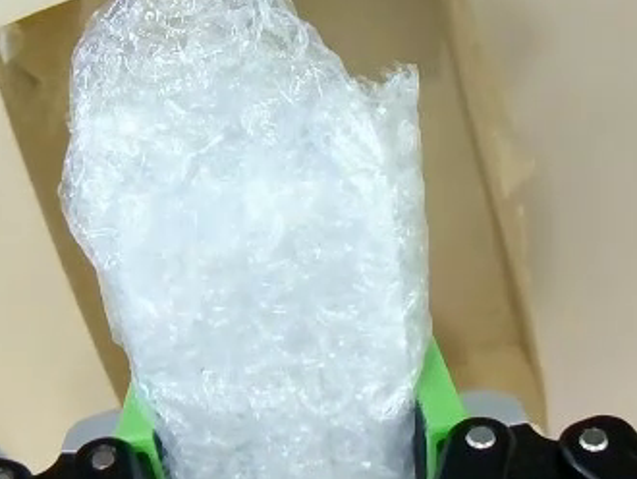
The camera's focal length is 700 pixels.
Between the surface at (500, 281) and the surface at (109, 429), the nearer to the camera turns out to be the surface at (109, 429).
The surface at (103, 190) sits 10.6 cm from the camera.
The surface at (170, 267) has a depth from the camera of 11.0 cm.
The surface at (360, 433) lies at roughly 12.1 cm from the camera.
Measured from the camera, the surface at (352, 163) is 10.6 cm away.
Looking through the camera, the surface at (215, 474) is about 12.3 cm away.
